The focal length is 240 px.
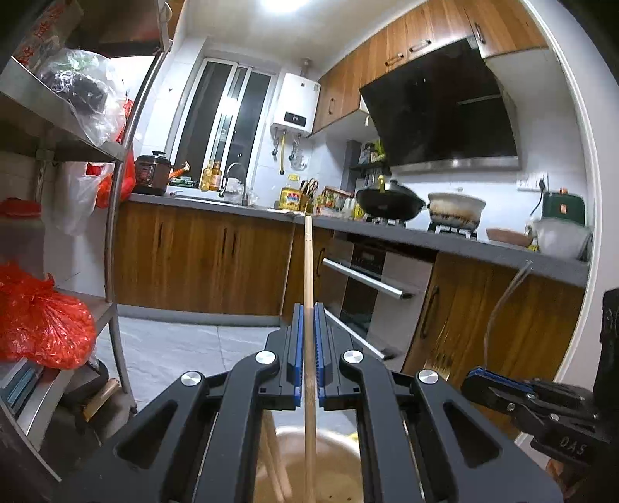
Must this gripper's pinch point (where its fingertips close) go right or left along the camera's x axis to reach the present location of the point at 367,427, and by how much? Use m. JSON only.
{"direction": "right", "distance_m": 0.017}

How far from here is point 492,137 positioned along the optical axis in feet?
2.372

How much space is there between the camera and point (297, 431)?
0.112m

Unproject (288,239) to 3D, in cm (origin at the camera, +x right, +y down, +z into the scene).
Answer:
(-12.1, -9.3, 154.5)

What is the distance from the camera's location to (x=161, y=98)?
1.329m

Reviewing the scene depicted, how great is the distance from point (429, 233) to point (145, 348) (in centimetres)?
137.6

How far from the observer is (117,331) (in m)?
0.527

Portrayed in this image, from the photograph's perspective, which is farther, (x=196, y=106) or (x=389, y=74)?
(x=196, y=106)

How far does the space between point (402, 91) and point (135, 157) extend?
1803 millimetres

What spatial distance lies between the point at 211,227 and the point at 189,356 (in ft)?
2.466

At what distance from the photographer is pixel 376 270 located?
802 millimetres

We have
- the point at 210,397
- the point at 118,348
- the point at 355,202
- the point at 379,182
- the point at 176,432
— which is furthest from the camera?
the point at 355,202

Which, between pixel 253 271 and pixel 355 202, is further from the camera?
pixel 355 202

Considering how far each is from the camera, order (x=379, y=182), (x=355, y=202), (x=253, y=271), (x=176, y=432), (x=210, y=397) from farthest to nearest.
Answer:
(x=355, y=202) > (x=253, y=271) > (x=379, y=182) > (x=210, y=397) > (x=176, y=432)

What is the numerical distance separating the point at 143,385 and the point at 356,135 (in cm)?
209.9

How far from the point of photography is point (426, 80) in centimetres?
83.6

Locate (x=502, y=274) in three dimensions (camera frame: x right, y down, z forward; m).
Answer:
(0.435, 0.046, 0.394)

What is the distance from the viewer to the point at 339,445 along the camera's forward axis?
4.09 inches

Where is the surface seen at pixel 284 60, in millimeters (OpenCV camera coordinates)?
(-216, -1897, 1754)

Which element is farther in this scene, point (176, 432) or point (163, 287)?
point (163, 287)

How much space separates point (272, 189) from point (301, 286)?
3.296 ft

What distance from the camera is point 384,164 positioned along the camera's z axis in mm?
1505

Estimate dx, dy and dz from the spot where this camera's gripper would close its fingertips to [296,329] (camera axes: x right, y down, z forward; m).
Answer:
(-0.004, -0.002, -0.030)

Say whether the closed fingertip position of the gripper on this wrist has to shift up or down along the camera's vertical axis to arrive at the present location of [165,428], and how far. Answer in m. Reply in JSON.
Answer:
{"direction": "down", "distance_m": 0.021}

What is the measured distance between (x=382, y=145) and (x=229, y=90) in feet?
4.980

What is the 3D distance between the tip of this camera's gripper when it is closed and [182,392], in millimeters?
82

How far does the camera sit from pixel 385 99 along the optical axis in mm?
1128
